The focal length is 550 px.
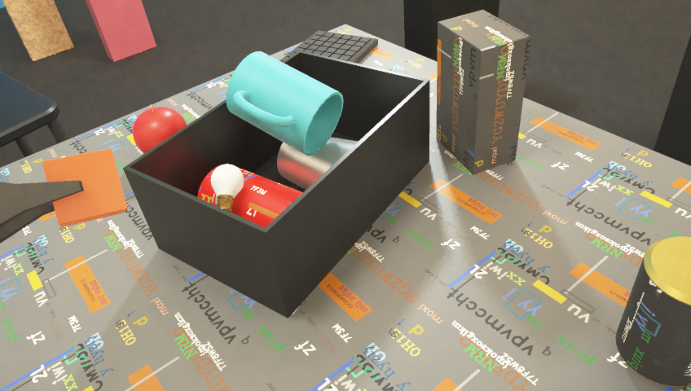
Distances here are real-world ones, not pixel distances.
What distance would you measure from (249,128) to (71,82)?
206.1 cm

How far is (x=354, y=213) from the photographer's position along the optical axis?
0.60 meters

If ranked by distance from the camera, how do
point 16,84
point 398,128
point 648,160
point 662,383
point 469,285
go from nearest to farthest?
point 662,383
point 469,285
point 398,128
point 648,160
point 16,84

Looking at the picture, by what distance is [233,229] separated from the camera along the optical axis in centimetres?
51.0

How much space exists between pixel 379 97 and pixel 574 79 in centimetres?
157.5

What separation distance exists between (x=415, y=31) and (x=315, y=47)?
783 millimetres

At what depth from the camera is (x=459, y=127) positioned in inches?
27.36

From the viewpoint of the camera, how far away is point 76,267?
0.64 metres

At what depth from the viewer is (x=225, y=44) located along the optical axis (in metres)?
2.58

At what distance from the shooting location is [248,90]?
58.9 cm

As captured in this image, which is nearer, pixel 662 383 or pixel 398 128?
pixel 662 383

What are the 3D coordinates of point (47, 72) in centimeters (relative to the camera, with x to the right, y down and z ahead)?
(-136.8, -56.7, 252.8)

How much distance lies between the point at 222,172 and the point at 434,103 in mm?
393

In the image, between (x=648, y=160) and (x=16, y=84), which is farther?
(x=16, y=84)

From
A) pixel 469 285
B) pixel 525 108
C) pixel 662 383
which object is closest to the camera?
pixel 662 383

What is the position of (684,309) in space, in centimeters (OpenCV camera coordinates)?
(24.8, 8.3, 40.2)

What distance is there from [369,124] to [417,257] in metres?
0.23

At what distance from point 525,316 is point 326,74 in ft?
1.33

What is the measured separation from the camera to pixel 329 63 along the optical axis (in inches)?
28.74

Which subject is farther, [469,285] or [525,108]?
[525,108]

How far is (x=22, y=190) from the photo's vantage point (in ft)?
0.80

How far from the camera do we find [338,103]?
24.52 inches

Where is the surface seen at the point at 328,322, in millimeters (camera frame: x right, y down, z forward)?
(-17, 127, 546)
